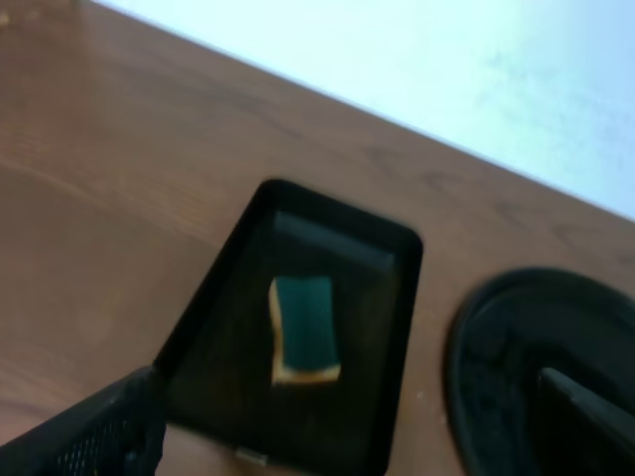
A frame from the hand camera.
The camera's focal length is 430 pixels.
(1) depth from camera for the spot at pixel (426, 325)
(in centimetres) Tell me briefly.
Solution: Roughly 43.9 cm.
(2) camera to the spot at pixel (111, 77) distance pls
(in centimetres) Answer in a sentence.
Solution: That's 58.0 cm.
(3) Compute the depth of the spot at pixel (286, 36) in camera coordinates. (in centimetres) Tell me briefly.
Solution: Maybe 62.7 cm.
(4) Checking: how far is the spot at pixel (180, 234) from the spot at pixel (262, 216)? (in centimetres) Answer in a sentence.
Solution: My estimate is 8.7 cm.
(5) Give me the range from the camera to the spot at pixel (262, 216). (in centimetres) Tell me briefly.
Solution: About 47.7 cm.
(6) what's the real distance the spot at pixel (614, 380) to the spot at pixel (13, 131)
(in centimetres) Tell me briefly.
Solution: Straight line: 70.4 cm.
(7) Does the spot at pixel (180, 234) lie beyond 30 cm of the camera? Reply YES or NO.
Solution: YES
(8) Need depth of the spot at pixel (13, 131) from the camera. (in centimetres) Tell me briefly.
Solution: Estimated at 48.3 cm.
